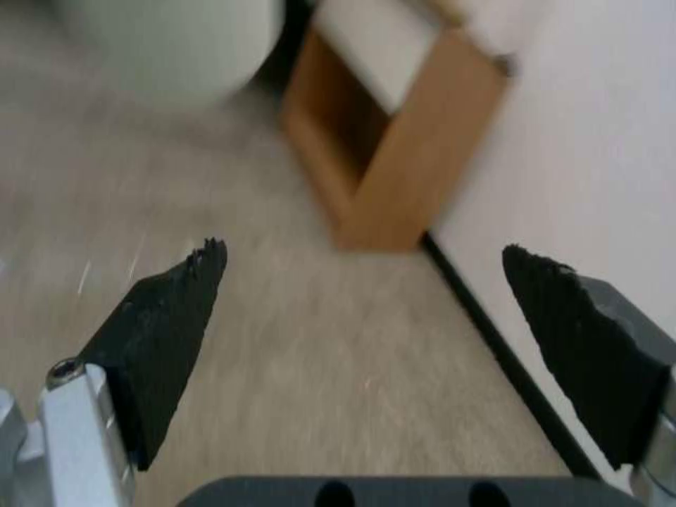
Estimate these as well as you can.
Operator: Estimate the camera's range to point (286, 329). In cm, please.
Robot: 52.9 cm
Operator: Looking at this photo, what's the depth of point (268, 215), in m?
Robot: 0.644 m
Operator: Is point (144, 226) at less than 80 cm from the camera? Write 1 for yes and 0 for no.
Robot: 1
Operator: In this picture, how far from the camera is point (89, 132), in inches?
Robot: 19.9 in
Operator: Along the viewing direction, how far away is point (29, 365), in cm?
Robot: 33.5 cm
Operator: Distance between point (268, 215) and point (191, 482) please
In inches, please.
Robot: 14.6 in
